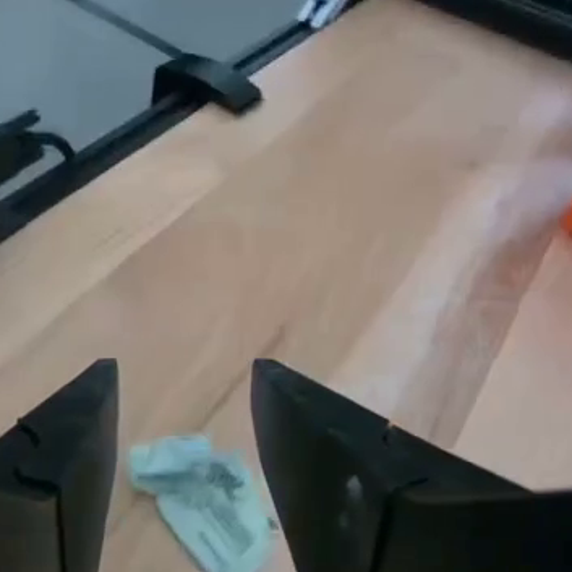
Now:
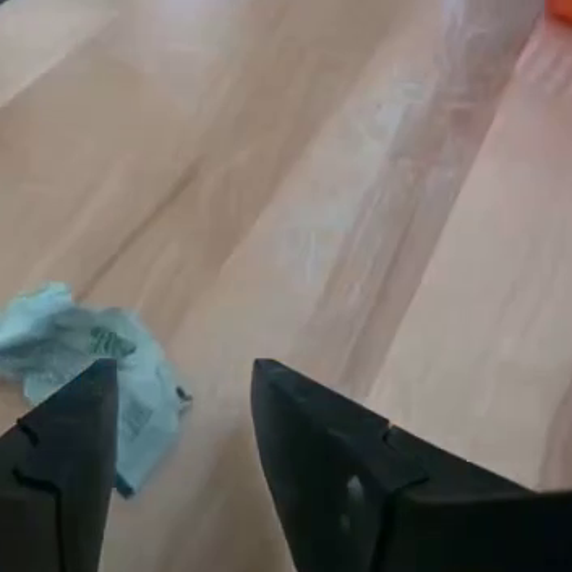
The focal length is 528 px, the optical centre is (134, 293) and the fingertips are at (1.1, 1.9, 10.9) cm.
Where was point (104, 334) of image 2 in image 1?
[219, 469]
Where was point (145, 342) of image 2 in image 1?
[249, 479]
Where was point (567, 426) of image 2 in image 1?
out of view
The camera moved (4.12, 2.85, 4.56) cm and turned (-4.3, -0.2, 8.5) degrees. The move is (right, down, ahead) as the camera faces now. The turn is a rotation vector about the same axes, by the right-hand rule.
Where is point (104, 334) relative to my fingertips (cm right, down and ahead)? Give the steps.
In image 1: (219, 469)
Lens distortion: small
Without the rotation = (219, 469) rotated by (4.3, 0.2, -8.5) degrees = (241, 412)
Shift in x = 241 − 104 = 137 px
Pixels from centre = 241 − 134 = 107 px
Depth = (focal length × move right − pixels from centre × move ahead) / shift = (528 × 4.12 − 107 × 4.56) / 137 = (2175.36 − 487.92) / 137 = 1687.44 / 137 = 12.3 cm
Right of the camera = (x − centre x) × depth / focal length = (104 − 134) × 12.3 / 528 = -0.7 cm
Down from the camera = (y − centre y) × depth / focal length = (334 − 293) × 12.3 / 528 = 1.0 cm
From the fingertips = (right, down, depth) − fingertips = (-0.7, 1.0, 12.3) − (1.1, 1.9, 10.9) = (-1.8, -0.9, 1.4) cm
Between the fingers? no
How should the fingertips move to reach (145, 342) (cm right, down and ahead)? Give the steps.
In image 1: (249, 479)
Lens distortion: small
Without the rotation = (249, 479) rotated by (4.3, 0.2, -8.5) degrees = (271, 417)
Shift in x = 271 − 145 = 126 px
Pixels from centre = 271 − 134 = 137 px
Depth = (focal length × move right − pixels from centre × move ahead) / shift = (528 × 4.12 − 137 × 4.56) / 126 = (2175.36 − 624.72) / 126 = 1550.64 / 126 = 12.3 cm
Right of the camera = (x − centre x) × depth / focal length = (145 − 134) × 12.3 / 528 = 0.3 cm
Down from the camera = (y − centre y) × depth / focal length = (342 − 293) × 12.3 / 528 = 1.1 cm
From the fingertips = (right, down, depth) − fingertips = (0.3, 1.1, 12.3) − (1.1, 1.9, 10.9) = (-0.8, -0.8, 1.4) cm
Between the fingers? no
